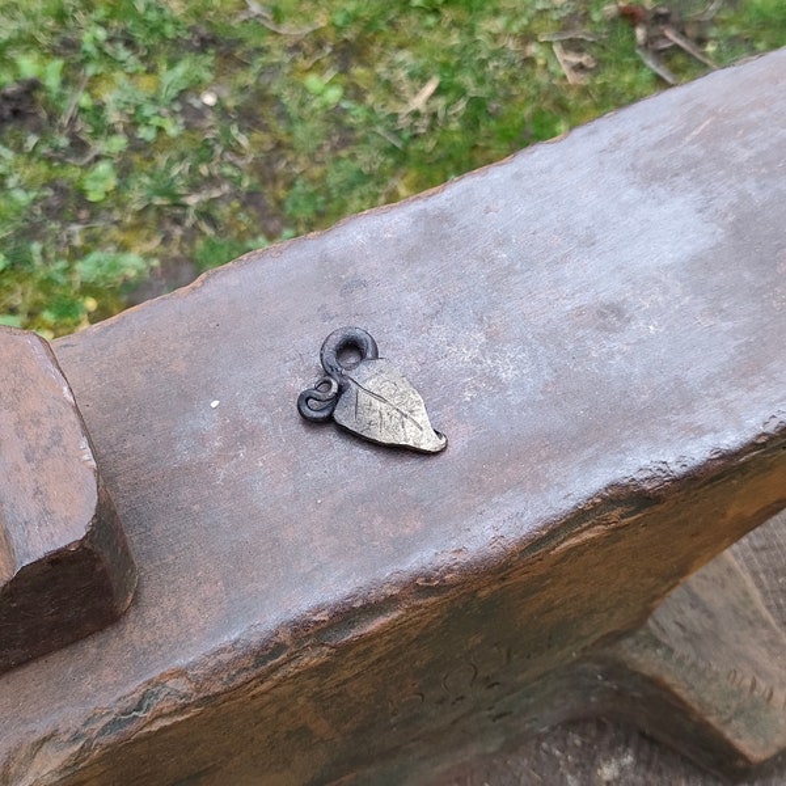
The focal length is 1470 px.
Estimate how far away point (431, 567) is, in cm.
39.1
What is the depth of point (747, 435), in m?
0.403
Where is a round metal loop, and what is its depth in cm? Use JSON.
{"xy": [346, 343], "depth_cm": 41.7}
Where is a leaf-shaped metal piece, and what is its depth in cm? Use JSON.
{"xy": [368, 396], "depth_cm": 40.4}
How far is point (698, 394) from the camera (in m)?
0.410
